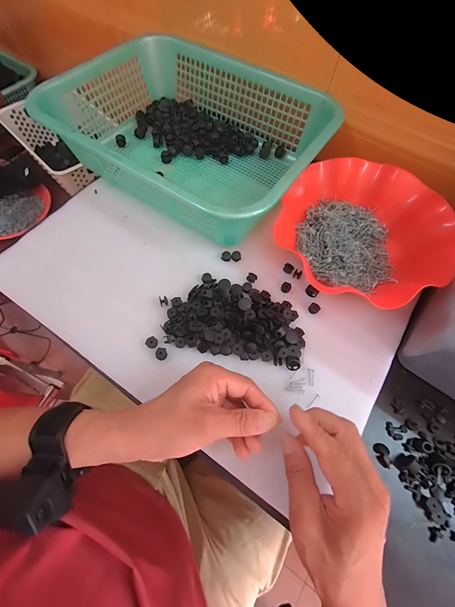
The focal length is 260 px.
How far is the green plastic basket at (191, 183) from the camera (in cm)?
40.3
